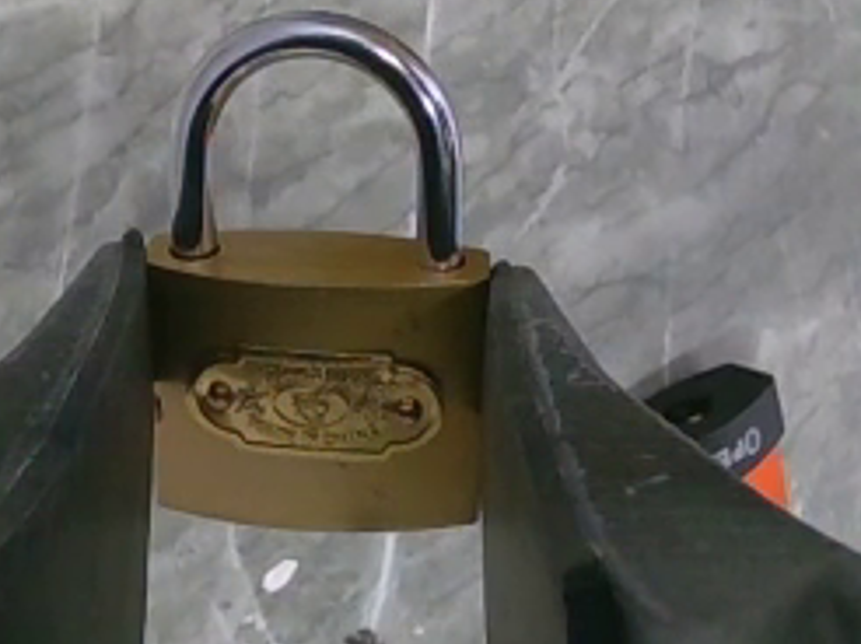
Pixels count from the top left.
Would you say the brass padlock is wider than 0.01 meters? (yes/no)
Yes.

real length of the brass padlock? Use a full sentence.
End to end, the brass padlock spans about 0.06 meters.

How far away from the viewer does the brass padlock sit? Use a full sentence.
The brass padlock sits 0.14 meters from the camera.

